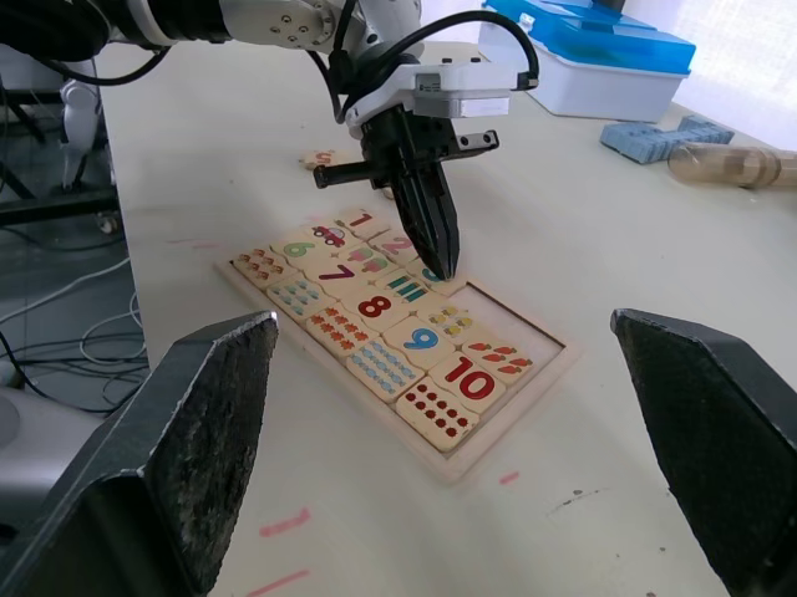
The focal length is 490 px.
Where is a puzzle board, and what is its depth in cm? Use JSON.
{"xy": [441, 360], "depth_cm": 26.6}
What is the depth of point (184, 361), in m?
0.070
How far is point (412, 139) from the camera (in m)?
0.291
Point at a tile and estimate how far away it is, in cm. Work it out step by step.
Pixel: (477, 388)
Endpoints: (442, 360), (492, 402)
Span in the image = sqrt((492 - 442)^2 + (402 - 360)^2) = 65 px
True span ≈ 3.5 cm
Distance from the camera = focal length * true span / span in the image = 490 * 3.5 / 65 = 26.4 cm
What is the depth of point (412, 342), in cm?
27.4
